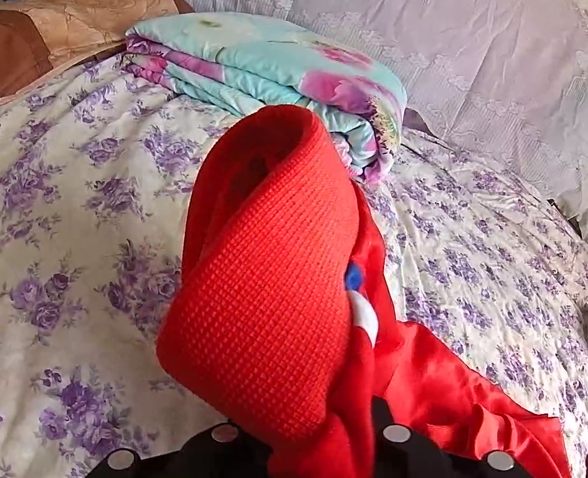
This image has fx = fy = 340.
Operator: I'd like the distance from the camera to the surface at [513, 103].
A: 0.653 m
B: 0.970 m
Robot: A
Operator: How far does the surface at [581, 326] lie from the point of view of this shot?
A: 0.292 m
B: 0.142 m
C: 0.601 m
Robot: C
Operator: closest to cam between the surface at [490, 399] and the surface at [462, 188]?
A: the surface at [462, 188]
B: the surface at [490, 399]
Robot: B
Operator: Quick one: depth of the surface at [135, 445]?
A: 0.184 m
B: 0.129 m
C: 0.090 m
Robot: B
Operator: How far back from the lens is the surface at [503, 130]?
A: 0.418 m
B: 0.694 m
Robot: B
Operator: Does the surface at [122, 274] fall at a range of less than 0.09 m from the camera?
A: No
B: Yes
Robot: A
